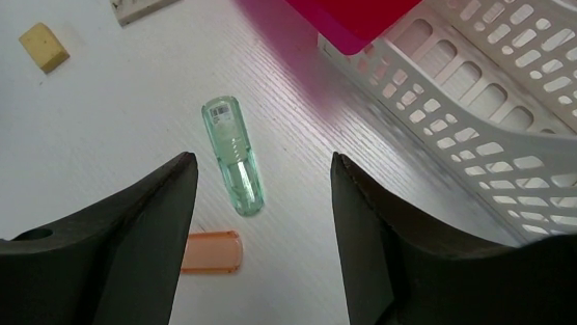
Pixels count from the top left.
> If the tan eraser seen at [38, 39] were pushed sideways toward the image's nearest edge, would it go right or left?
Left
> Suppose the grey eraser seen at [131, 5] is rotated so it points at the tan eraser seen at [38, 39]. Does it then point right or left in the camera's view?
Left
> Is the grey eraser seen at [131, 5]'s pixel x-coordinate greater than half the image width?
No
